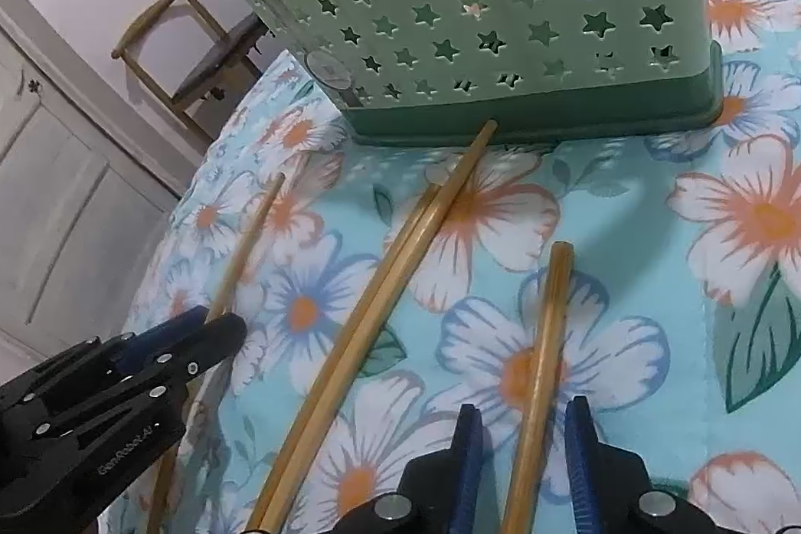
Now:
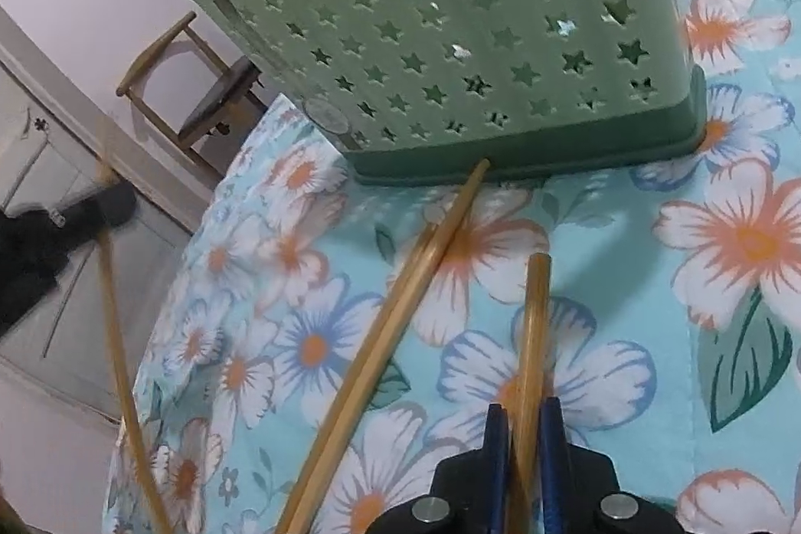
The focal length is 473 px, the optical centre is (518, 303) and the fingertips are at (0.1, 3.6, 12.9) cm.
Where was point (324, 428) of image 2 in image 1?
[311, 397]
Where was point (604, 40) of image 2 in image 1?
[628, 2]
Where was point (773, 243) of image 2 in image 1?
[791, 221]
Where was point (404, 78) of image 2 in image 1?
[414, 31]
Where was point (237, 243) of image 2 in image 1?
[226, 202]
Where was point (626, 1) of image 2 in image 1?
out of view
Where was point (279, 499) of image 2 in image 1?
[262, 470]
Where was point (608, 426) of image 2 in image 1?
[620, 406]
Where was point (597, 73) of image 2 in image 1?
[618, 36]
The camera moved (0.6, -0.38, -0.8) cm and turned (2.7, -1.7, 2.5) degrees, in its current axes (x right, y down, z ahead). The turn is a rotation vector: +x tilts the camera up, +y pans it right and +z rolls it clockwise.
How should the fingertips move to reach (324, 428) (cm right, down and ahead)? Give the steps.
Same point in image 1: (311, 397)
Lens distortion: too large to triangulate
Depth by eye ≈ 16.0 cm
Right of the camera ≈ -7.2 cm
Down from the camera ≈ 4.6 cm
Offset = (right, down, depth) - fingertips = (-7.2, 4.6, 16.0) - (0.1, 3.6, 12.9) = (-7.3, 1.0, 3.1) cm
Is that point where the fingertips would close? no
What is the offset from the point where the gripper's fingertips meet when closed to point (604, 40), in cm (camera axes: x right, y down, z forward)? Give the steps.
Same point in image 1: (628, 2)
Lens distortion: too large to triangulate
Depth by eye ≈ 12.8 cm
Right of the camera ≈ 2.7 cm
Down from the camera ≈ -8.1 cm
Offset = (right, down, depth) - fingertips = (2.7, -8.1, 12.8) - (0.1, 3.6, 12.9) = (2.6, -11.7, -0.1) cm
Is that point where the fingertips would close? no
